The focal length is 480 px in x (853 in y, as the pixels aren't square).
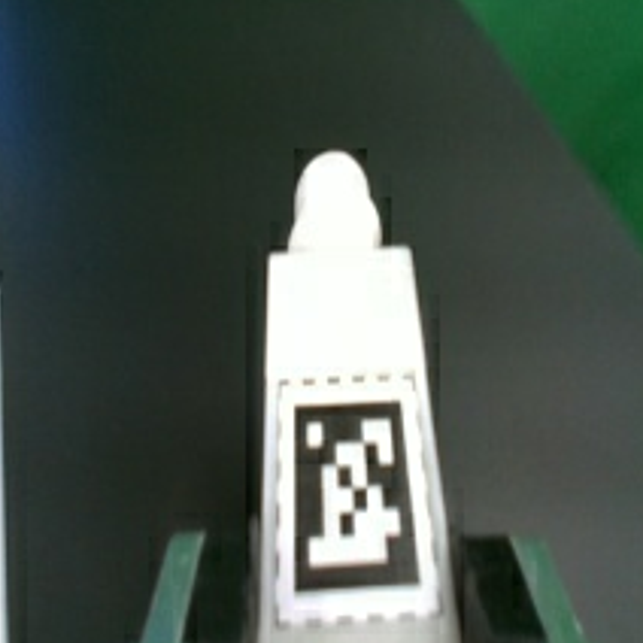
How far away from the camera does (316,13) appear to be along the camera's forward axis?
0.276 m

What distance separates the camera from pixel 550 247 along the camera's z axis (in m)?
0.203

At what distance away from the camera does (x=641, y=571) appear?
14.9cm

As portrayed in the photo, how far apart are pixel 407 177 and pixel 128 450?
0.438 ft

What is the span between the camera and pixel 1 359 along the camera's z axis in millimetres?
171

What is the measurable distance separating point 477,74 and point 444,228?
7.8 cm

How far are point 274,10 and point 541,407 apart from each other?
18.9 centimetres

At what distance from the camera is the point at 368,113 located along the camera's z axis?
9.31 inches

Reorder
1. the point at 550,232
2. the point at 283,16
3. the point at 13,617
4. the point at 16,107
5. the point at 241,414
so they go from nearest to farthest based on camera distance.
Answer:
1. the point at 13,617
2. the point at 241,414
3. the point at 550,232
4. the point at 16,107
5. the point at 283,16

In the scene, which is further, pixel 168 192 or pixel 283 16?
pixel 283 16

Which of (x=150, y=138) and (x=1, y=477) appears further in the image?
(x=150, y=138)

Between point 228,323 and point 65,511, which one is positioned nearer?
point 65,511

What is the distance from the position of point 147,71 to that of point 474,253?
0.169 m

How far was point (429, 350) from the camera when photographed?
179 millimetres

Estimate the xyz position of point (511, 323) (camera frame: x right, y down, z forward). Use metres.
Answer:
(0.073, 0.000, 0.186)

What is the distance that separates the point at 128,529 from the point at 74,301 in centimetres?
6.3

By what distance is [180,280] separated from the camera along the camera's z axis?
188mm

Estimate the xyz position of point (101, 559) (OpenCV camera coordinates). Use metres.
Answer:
(-0.066, 0.040, 0.144)

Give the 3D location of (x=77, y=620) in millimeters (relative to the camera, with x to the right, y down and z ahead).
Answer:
(-69, 48, 137)

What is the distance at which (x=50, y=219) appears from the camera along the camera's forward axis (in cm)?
19.9

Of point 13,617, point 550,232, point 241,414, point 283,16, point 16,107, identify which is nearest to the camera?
point 13,617

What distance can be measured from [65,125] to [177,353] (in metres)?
0.102

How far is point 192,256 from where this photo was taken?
0.194 metres
